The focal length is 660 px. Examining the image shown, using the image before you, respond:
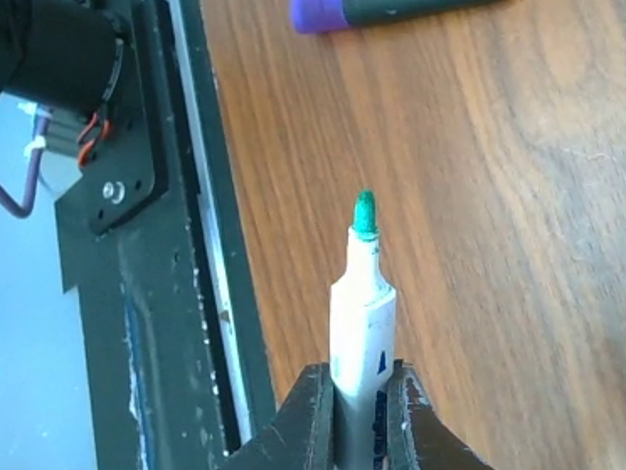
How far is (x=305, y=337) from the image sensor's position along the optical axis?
0.972ft

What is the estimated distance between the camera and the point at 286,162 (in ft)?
1.058

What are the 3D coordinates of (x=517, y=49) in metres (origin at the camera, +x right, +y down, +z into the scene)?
(0.076, -0.068, 0.246)

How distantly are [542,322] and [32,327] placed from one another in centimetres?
36.6

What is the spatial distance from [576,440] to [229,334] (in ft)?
0.611

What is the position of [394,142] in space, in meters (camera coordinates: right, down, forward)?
(0.034, -0.038, 0.279)

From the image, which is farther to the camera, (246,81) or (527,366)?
(246,81)

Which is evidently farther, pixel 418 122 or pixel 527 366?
pixel 418 122

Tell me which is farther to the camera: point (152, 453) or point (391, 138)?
point (152, 453)

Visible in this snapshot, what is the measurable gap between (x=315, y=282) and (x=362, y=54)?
102mm

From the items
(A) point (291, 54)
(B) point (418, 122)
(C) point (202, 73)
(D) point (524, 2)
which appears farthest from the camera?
(C) point (202, 73)

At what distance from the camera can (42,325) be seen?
455 millimetres

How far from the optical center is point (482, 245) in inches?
9.55

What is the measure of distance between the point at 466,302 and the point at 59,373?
295mm

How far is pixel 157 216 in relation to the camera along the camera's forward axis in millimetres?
385

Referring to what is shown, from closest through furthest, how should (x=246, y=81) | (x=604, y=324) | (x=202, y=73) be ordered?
(x=604, y=324), (x=246, y=81), (x=202, y=73)

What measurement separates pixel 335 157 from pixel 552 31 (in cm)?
10.6

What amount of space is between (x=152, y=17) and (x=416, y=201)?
23.7 cm

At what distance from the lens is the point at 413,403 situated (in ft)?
0.372

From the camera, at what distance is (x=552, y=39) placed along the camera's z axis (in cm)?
23.7

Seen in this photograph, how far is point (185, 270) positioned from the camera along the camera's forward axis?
0.361 metres

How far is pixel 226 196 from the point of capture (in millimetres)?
357

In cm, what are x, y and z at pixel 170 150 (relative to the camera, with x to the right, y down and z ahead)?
(-7.9, -4.7, 38.7)
